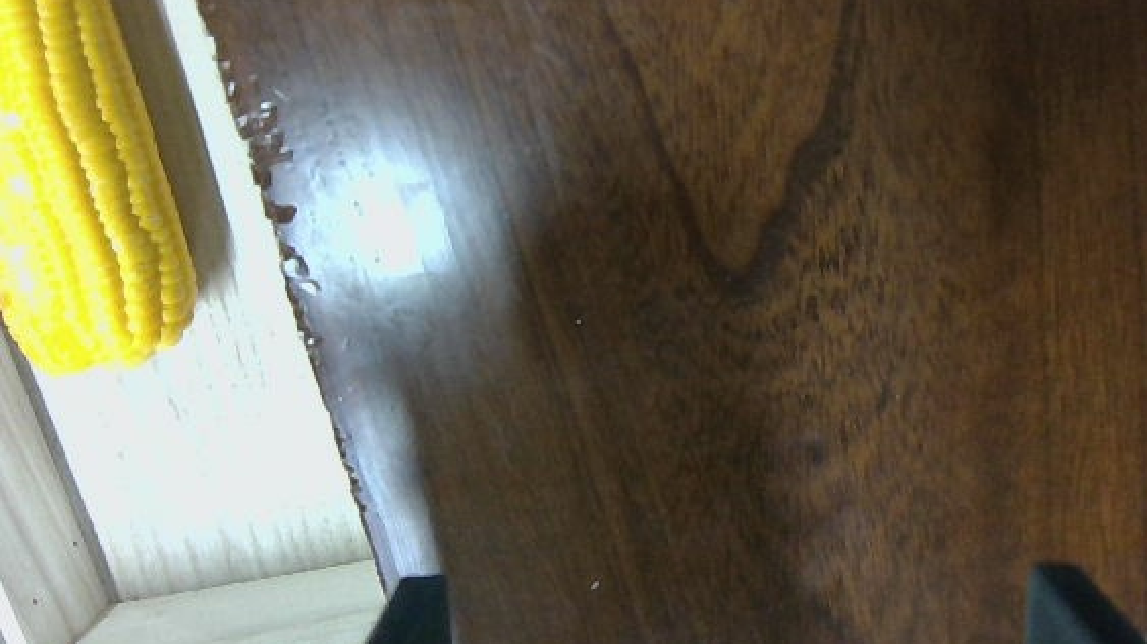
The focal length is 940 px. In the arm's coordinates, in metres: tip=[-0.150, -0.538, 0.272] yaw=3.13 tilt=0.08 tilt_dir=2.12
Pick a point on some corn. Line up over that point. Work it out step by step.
Corn: pixel (96, 274)
Spot straight below the gripper: (699, 445)
Gap right in the picture ~ -0.159 m
Gap up in the picture ~ 0.037 m
Picture right, in the arm's axes = (cos(yaw), sin(yaw)) = (cos(3.13), sin(3.13)) = (-1.000, 0.012)
Picture up, in the arm's axes = (-sin(yaw), cos(yaw)) = (-0.012, -1.000)
Move = gap right * picture right + gap up * picture up = -0.159 * (-1.000, 0.012) + 0.037 * (-0.012, -1.000) = (0.159, -0.039) m
New position = tip + move = (-0.150, -0.538) + (0.159, -0.039) = (0.009, -0.577) m
Distance to move = sqrt(0.159**2 + (-0.039)**2) = 0.164 m
Lined up before moving (within 0.02 m)? 0.164 >= 0.02, so no
